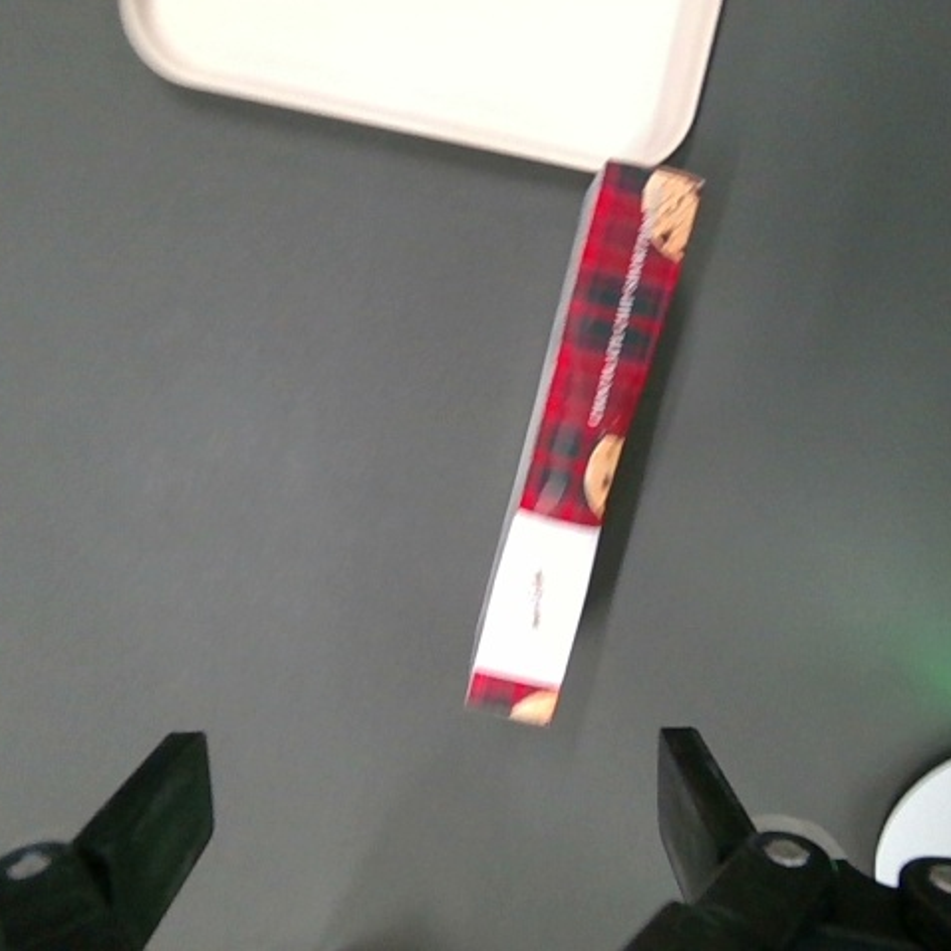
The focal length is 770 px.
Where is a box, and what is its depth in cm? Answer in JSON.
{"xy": [580, 445], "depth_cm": 31.4}
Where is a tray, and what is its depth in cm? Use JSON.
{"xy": [439, 68], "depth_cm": 36.2}
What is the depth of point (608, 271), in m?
0.301
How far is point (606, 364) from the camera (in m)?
0.308
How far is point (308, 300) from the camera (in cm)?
38.5
